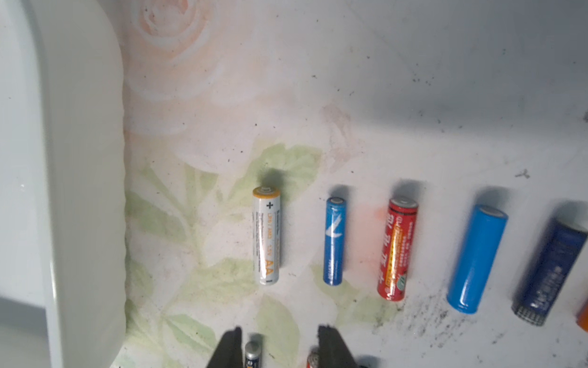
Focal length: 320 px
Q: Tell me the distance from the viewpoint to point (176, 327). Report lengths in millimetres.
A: 206 millimetres.
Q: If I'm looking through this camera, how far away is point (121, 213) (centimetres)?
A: 17.1 centimetres.
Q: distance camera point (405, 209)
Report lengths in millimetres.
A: 154 millimetres.
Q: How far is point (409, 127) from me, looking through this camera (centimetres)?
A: 15.3 centimetres.
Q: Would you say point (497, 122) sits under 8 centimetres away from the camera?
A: No.
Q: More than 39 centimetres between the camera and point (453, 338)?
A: No.
